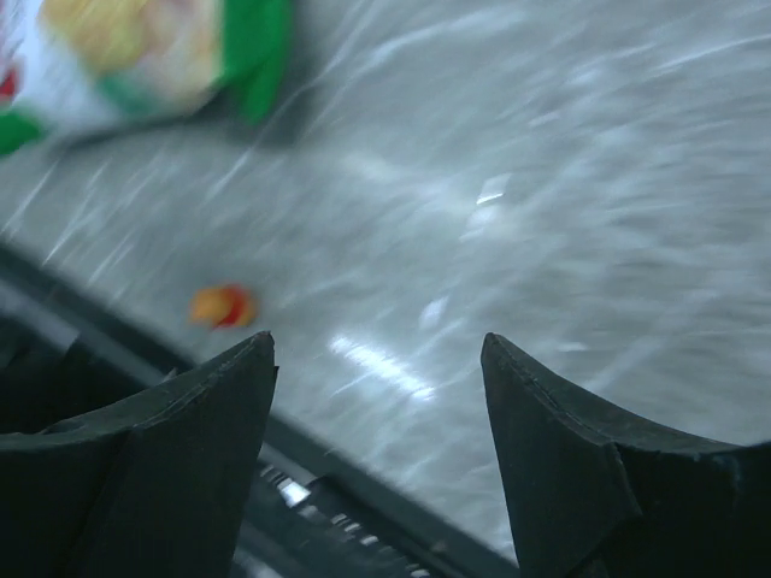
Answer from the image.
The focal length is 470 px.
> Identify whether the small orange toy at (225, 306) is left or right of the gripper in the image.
Left for the small orange toy at (225, 306).
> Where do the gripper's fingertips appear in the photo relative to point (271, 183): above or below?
The gripper's fingertips appear below point (271, 183) in the photo.
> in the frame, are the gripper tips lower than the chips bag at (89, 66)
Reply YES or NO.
YES.
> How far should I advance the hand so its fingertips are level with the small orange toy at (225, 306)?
Still 0.109 m.
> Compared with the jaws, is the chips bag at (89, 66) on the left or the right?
Looks like left.
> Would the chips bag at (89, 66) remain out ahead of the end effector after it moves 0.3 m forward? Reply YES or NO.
NO
